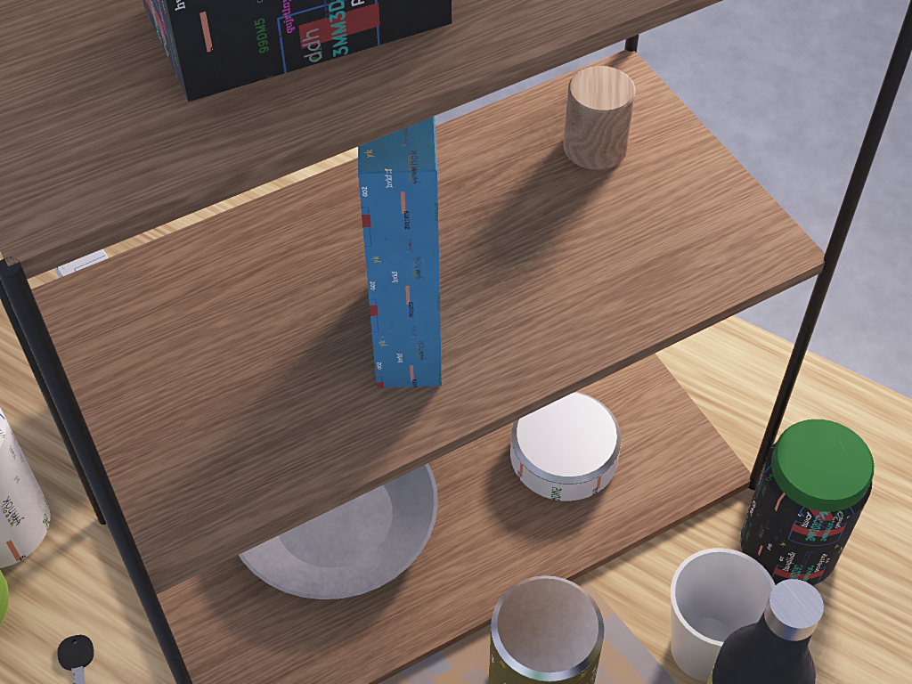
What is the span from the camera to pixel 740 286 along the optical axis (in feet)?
2.75

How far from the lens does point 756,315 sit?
7.157ft

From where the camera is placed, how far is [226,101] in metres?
0.55

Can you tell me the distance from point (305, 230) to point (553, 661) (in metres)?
0.32

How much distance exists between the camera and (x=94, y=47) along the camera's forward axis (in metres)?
0.57

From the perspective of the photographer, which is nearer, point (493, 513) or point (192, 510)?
point (192, 510)

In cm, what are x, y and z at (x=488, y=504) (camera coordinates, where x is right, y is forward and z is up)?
(2.5, 105.5, -12.6)

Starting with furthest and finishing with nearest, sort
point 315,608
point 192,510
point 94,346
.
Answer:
point 315,608 → point 94,346 → point 192,510

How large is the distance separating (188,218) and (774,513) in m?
0.59

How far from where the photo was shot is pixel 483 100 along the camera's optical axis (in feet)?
8.11

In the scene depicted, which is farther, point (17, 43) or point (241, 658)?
point (241, 658)

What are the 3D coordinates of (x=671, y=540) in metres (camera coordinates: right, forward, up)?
(0.166, 1.048, -0.152)

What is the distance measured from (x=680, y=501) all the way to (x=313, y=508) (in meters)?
0.40

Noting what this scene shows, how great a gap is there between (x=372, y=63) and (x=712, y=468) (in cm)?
60.0

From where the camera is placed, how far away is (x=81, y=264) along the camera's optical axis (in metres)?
1.00

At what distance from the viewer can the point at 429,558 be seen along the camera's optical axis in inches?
40.48

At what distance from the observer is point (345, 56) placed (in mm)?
568
